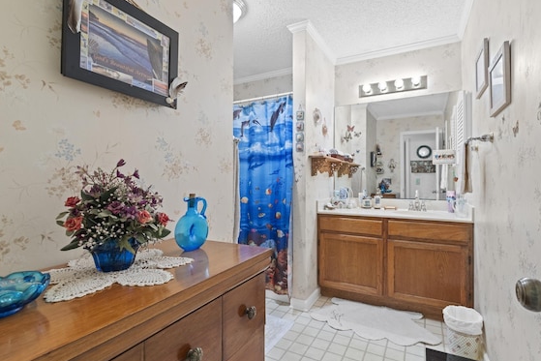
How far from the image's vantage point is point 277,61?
3.19 metres

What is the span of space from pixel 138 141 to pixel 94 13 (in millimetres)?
404

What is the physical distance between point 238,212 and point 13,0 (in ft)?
4.80

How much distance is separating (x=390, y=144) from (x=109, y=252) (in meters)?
2.97

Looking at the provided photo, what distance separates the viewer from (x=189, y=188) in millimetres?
1213

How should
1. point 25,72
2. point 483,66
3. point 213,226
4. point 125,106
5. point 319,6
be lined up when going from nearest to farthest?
point 25,72 < point 125,106 < point 213,226 < point 483,66 < point 319,6

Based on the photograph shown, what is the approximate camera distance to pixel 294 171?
2.55 metres

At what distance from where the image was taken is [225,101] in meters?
1.43

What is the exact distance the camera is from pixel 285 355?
5.95 ft

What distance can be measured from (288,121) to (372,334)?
1.91m

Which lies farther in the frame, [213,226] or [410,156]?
[410,156]

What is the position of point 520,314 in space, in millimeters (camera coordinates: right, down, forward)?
(1027, 550, 1074)

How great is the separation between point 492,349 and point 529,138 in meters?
1.28

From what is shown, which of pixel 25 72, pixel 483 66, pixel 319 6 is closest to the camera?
pixel 25 72

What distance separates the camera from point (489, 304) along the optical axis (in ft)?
5.21

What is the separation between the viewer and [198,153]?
1.27 meters

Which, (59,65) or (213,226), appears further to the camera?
(213,226)

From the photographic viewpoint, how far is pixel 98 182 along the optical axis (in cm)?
79

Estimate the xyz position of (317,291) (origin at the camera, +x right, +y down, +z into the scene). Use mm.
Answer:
(478, 1117, 2684)

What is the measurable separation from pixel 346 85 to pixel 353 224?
5.37 ft

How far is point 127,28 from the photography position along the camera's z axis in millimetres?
955

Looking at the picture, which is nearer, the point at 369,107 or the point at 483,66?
the point at 483,66

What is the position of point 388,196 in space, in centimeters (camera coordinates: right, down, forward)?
(133, 19, 302)
